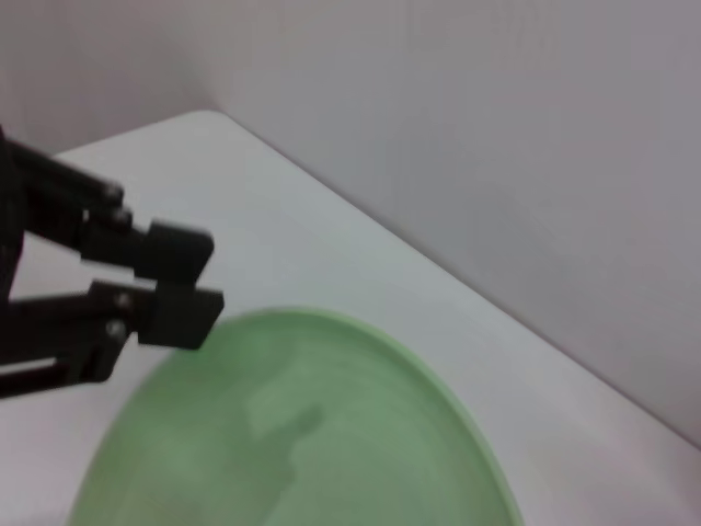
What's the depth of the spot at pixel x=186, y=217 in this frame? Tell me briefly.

Its depth is about 570 millimeters.

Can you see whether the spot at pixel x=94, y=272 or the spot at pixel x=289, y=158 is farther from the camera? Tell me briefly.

The spot at pixel x=289, y=158 is the farther one.

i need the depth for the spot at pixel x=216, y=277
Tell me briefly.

517 millimeters from the camera.

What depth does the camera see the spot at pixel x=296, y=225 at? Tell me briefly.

Somewhere near 573 millimeters.

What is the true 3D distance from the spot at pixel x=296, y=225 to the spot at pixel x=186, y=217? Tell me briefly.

Around 94 millimeters, point to point.

